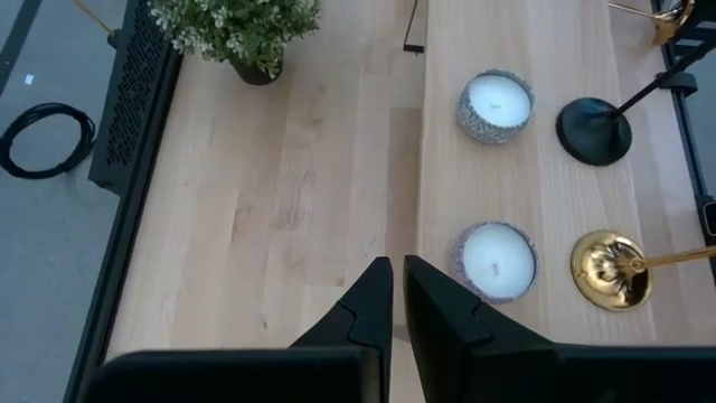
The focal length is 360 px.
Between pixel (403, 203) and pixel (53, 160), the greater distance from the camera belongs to pixel (53, 160).
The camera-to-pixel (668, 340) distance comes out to 42.8 cm.
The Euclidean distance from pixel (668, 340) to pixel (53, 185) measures 174.7 cm.
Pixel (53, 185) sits 130.6 cm from the camera.
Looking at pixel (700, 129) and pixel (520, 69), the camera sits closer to pixel (520, 69).
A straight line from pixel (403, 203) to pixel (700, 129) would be 46.1 cm long.
